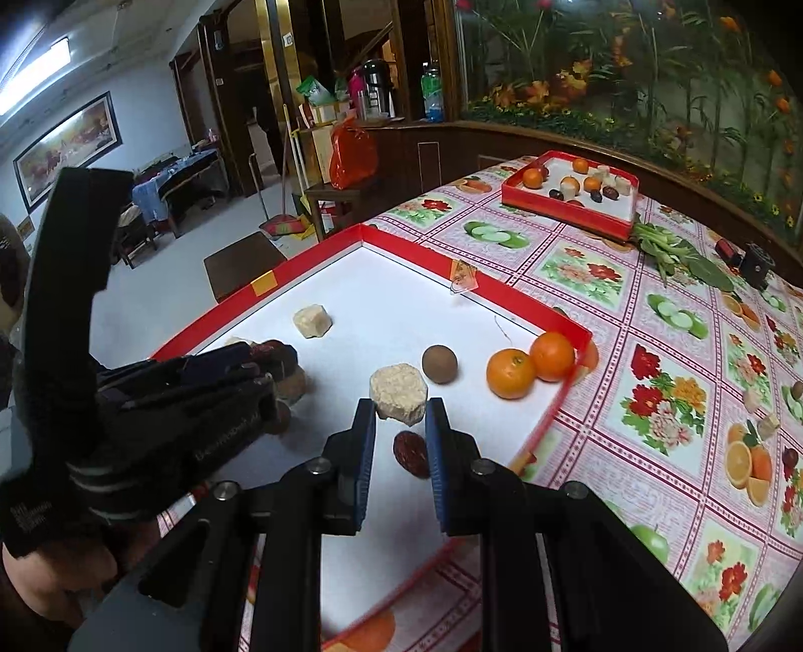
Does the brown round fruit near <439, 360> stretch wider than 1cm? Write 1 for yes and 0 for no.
1
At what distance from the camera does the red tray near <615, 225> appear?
Looks like 29.0cm.
